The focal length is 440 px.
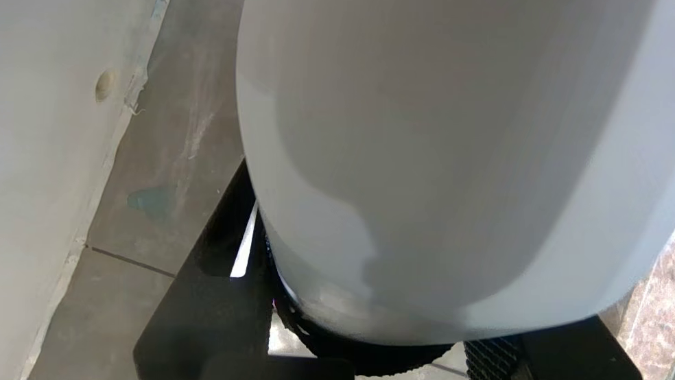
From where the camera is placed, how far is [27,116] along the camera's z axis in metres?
0.180

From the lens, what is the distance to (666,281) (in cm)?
26.8

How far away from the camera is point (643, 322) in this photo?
27.0 centimetres

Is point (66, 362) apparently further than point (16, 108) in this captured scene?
Yes

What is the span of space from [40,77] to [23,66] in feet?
0.039

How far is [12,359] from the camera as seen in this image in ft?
0.797

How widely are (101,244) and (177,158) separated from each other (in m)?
0.069

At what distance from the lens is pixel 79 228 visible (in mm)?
254

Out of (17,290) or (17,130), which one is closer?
(17,130)

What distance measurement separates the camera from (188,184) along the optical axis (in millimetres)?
260

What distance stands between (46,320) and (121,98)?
0.141 m

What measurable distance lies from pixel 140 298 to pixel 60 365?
0.063 meters

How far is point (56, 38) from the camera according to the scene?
0.180 metres

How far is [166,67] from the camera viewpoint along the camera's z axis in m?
0.260

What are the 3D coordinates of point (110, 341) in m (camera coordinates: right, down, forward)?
(-0.137, 0.091, 0.261)

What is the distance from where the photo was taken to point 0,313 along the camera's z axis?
0.702ft

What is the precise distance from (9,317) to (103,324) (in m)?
0.050

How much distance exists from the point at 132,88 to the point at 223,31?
0.064 meters

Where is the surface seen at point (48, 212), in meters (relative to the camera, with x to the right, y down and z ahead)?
(-0.149, 0.012, 0.219)

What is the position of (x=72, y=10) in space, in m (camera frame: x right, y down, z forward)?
(-0.117, -0.079, 0.184)
